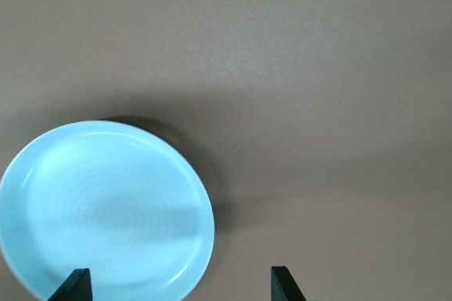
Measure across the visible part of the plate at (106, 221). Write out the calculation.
True size: about 18.9 cm
Edge pixels: (2, 177), (208, 264)
Apparent size = sqrt((208 - 2)^2 + (264 - 177)^2) = 224 px
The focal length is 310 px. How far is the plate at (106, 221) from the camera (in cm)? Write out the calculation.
Depth = focal length * true size / apparent size = 310 * 18.9 / 224 = 26.2 cm
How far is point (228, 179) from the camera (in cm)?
26.6
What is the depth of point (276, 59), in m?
0.242
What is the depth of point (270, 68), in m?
0.244
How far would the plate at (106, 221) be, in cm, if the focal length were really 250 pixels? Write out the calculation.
Depth = focal length * true size / apparent size = 250 * 18.9 / 224 = 21.1 cm
